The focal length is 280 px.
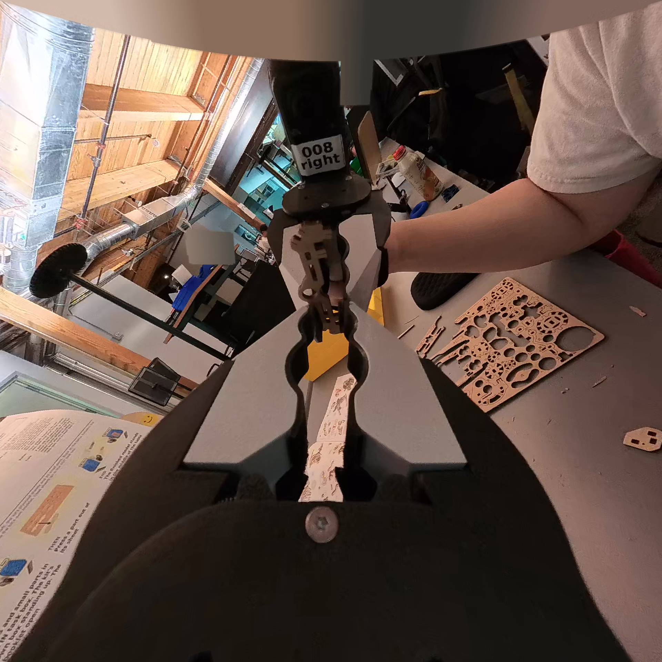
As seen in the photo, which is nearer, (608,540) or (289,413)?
(289,413)

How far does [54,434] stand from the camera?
446 millimetres

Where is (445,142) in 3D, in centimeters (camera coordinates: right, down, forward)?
(51.4, -84.5, 124.6)

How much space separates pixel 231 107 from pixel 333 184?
6221mm

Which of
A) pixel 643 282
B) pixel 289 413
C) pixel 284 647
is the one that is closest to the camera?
pixel 284 647

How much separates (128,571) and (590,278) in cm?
43.5

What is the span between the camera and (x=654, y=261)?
899 millimetres

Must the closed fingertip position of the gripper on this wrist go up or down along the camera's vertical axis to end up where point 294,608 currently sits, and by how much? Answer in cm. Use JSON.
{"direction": "down", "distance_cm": 5.5}

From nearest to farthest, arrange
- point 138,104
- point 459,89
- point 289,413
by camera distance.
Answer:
point 289,413
point 459,89
point 138,104

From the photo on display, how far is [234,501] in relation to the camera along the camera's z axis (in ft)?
0.194

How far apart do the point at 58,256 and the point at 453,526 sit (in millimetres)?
2327

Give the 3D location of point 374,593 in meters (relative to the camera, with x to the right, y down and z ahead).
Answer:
(0.007, 0.040, 0.042)

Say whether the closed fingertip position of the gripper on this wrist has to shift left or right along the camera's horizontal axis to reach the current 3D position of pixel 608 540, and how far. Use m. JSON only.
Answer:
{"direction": "right", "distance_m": 0.199}

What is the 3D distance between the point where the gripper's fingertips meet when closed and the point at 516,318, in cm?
31.5

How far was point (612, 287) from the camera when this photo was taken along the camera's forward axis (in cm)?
29.1

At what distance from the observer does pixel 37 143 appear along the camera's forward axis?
195.5 centimetres

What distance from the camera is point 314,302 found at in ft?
0.441

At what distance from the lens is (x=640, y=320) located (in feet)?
0.843

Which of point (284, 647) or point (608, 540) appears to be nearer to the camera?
point (284, 647)

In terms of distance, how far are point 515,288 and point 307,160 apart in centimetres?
32.7

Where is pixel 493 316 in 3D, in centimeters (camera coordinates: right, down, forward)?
(23.0, -2.1, 39.4)

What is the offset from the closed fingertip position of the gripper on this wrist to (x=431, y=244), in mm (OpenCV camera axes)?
(115, -84, 165)

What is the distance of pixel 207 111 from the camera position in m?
4.951

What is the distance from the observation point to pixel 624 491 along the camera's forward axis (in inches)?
8.13

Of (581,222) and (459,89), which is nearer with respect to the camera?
(581,222)

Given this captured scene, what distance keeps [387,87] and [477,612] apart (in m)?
2.083

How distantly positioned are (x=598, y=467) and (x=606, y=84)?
29.8cm
